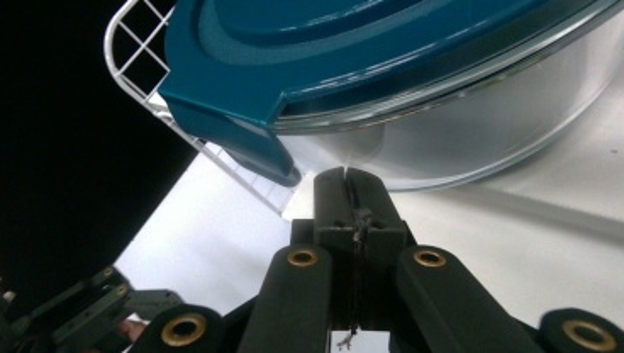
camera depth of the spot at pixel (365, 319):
3 inches
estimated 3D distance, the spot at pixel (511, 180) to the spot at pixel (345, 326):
11 inches
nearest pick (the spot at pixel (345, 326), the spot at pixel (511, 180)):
The spot at pixel (345, 326)
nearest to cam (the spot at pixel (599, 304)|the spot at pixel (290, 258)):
The spot at pixel (290, 258)
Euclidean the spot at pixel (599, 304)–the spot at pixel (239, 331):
10 inches
